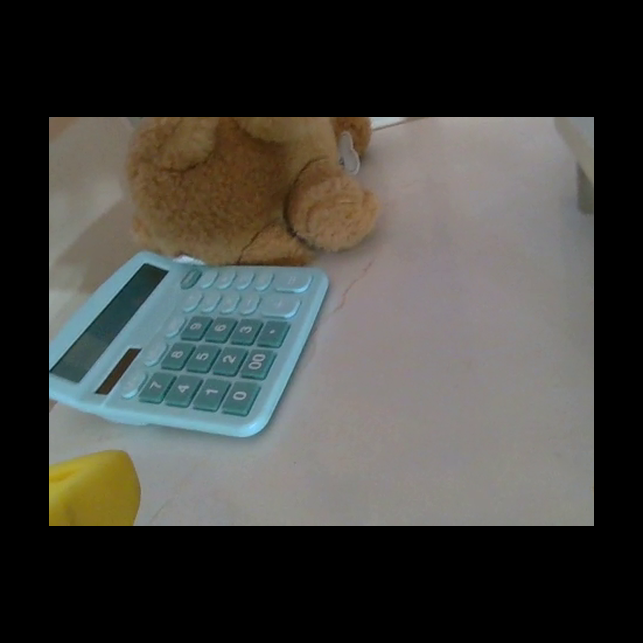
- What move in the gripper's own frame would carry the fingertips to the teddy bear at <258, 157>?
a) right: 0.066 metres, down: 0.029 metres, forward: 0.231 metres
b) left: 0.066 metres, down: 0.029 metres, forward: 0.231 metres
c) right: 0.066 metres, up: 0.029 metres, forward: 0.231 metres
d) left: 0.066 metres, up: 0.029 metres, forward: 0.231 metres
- d
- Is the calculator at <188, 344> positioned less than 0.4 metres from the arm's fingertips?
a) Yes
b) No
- a
